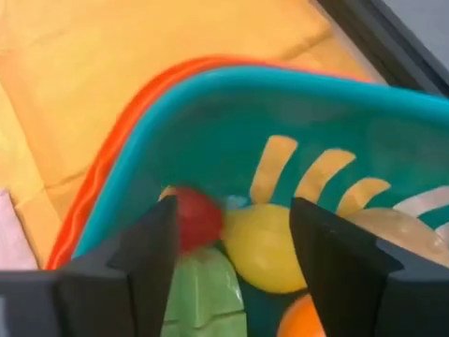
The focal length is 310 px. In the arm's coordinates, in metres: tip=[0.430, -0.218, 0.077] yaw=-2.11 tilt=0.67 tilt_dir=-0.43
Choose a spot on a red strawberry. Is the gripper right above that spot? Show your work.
Red strawberry: at (198, 210)
Spot straight below the gripper: (232, 232)
Error right in the picture ~ -0.017 m
Error up in the picture ~ 0.011 m
Picture right, in the arm's axes = (cos(yaw), sin(yaw)) = (cos(-2.11), sin(-2.11)) = (-0.513, -0.858)
Picture up, in the arm's axes = (-sin(yaw), cos(yaw)) = (0.858, -0.513)
Move = error right * picture right + error up * picture up = -0.017 * (-0.513, -0.858) + 0.011 * (0.858, -0.513) = (0.018, 0.009) m
New position = tip + move = (0.430, -0.218) + (0.018, 0.009) = (0.448, -0.209) m
Length of the move = sqrt(0.018**2 + 0.009**2) = 0.02012 m
Lined up (within 0.02 m)? 0.02012 >= 0.02, so no
